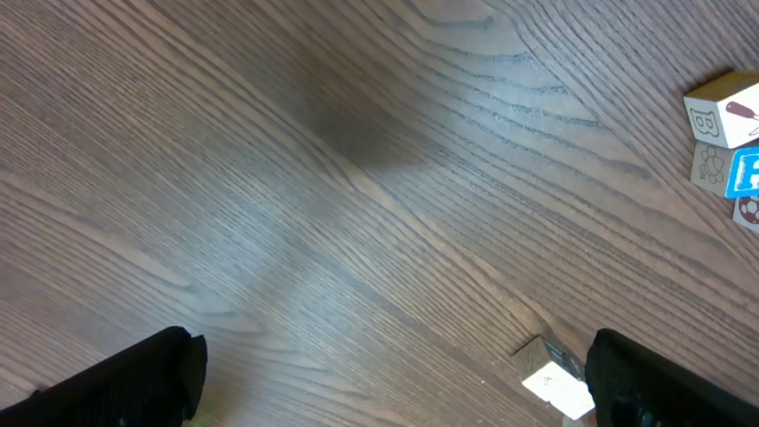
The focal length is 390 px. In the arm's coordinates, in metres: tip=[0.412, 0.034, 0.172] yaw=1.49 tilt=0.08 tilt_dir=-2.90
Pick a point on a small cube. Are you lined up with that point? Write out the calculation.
Small cube: at (724, 102)
Where the gripper would land: (386, 166)
Error right in the image ≈ 0.182 m
Error up in the image ≈ 0.049 m
Image right, in the arm's axes = (cos(yaw), sin(yaw)) = (cos(1.49), sin(1.49)) = (0.081, 0.997)
Image up, in the arm's axes = (-sin(yaw), cos(yaw)) = (-0.997, 0.081)
Move = error right × image right + error up × image up = 0.182 × (0.081, 0.997) + 0.049 × (-0.997, 0.081) = (-0.034, 0.185) m
Goal = tip + move = (0.412, 0.034) + (-0.034, 0.185) = (0.378, 0.219) m
Length of the move = √((-0.034)² + 0.185²) = 0.188 m
Lined up (within 0.02 m)? 0.188 ≥ 0.02, so no
